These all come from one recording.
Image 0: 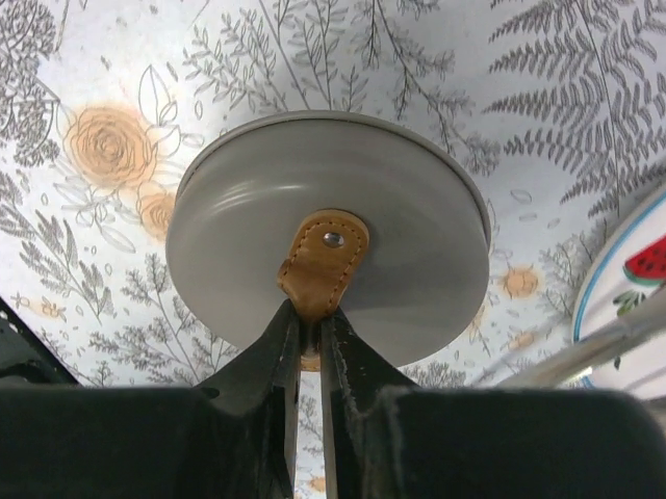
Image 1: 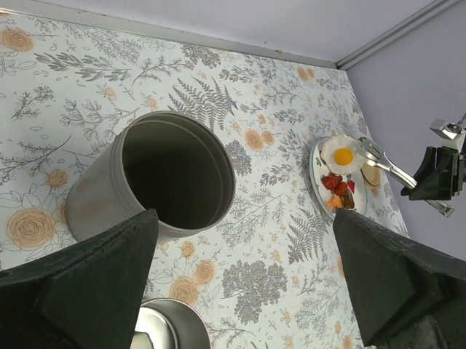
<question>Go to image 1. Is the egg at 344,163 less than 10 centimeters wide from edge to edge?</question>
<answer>Yes.</answer>
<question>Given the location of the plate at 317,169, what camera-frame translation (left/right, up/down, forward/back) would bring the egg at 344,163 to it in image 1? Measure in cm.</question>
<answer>6.1 centimeters to the left, 1.3 centimeters down and 2.1 centimeters back.</answer>
